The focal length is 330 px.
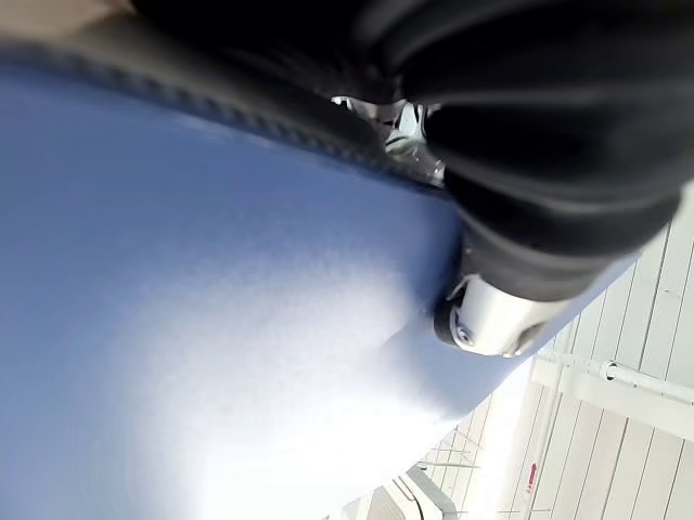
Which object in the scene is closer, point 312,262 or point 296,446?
point 312,262

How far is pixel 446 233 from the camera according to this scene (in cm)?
8.0

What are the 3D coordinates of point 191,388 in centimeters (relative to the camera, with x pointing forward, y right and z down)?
(7.6, -3.9, 2.8)

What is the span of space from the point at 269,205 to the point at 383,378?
0.07 metres

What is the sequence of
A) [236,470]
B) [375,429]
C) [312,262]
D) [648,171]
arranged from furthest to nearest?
[375,429]
[236,470]
[312,262]
[648,171]

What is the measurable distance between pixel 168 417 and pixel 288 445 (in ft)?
0.14

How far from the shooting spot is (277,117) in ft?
0.18

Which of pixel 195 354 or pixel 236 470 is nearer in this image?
pixel 195 354

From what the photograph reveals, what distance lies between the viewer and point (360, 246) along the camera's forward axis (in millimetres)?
72

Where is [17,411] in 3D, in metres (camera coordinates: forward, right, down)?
(0.060, -0.063, 0.026)

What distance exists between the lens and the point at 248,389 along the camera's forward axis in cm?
8.4

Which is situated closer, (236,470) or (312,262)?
(312,262)

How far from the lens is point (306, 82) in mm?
62

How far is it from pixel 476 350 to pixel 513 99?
0.07 meters

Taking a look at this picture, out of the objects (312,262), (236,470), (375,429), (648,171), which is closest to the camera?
(648,171)

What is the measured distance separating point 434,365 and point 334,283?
60mm

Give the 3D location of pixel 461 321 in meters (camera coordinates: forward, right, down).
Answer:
(0.096, 0.031, 0.015)

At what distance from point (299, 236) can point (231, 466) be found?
0.08m

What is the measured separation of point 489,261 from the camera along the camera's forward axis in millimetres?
78

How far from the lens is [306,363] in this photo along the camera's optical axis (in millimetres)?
87

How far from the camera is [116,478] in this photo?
8.0cm

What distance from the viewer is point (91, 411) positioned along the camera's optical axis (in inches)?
2.66

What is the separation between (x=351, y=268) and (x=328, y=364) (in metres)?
0.03
